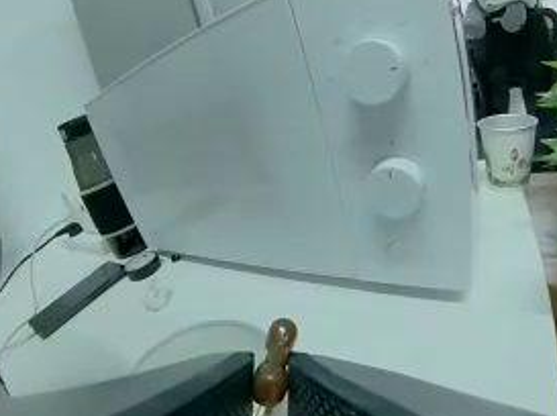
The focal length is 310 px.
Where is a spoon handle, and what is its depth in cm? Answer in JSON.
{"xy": [276, 349], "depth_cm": 10.8}
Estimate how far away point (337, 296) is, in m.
0.279
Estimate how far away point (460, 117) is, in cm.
16.4
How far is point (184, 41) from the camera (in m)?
0.249
